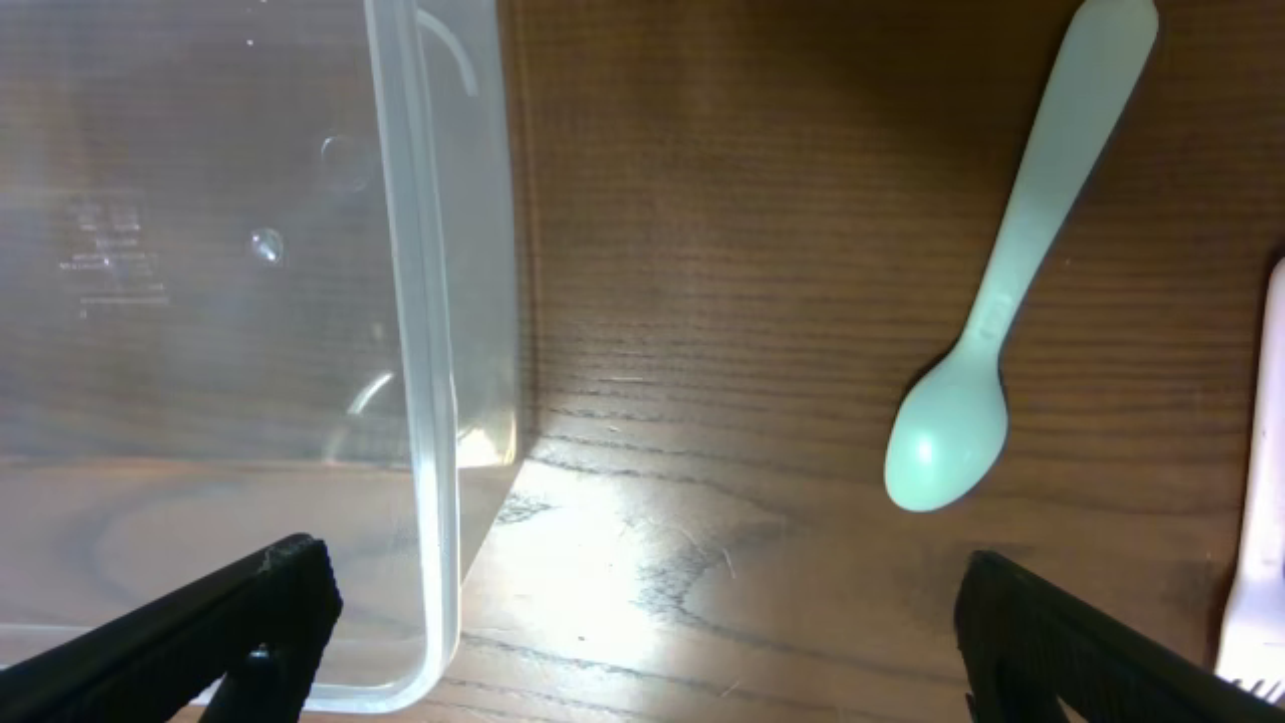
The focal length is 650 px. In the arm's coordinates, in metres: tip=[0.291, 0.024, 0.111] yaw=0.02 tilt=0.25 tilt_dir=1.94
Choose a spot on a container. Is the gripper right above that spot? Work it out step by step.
Container: at (262, 280)
Spot straight below the gripper: (670, 390)
Offset right in the picture ≈ -0.139 m
Offset up in the picture ≈ 0.035 m
Picture right, in the arm's axes = (cos(yaw), sin(yaw)) = (cos(0.02), sin(0.02)) = (1.000, 0.020)
Picture up, in the arm's axes = (-sin(yaw), cos(yaw)) = (-0.020, 1.000)
Move = offset right · picture right + offset up · picture up = -0.139 · (1.000, 0.020) + 0.035 · (-0.020, 1.000) = (-0.140, 0.032) m
Goal = tip + move = (0.291, 0.024) + (-0.140, 0.032) = (0.151, 0.056) m
Length of the move = √((-0.140)² + 0.032²) = 0.144 m
Lined up (within 0.02 m)? 0.144 ≥ 0.02, so no
